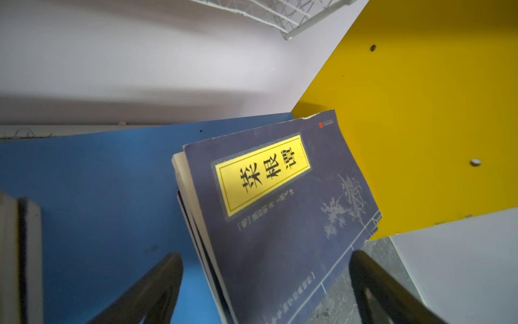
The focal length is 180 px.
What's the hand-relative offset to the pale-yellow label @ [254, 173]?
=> 0.2 inches to the left, 0.9 inches up, 1.8 inches forward
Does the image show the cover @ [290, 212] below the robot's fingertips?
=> no
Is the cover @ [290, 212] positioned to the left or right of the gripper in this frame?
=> right
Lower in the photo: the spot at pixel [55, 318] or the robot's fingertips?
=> the spot at pixel [55, 318]
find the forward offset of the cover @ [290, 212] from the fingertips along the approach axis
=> 1.7 inches
